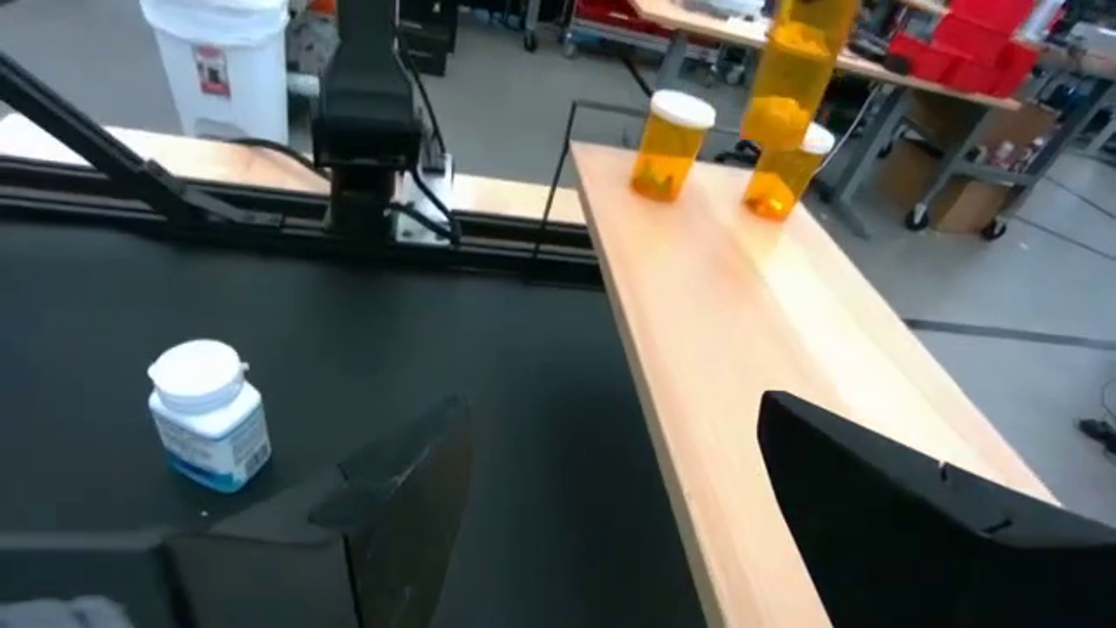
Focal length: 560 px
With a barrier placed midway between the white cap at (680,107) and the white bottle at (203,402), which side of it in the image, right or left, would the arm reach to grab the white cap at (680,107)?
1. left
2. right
2
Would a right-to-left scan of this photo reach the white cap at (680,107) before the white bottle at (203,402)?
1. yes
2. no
1
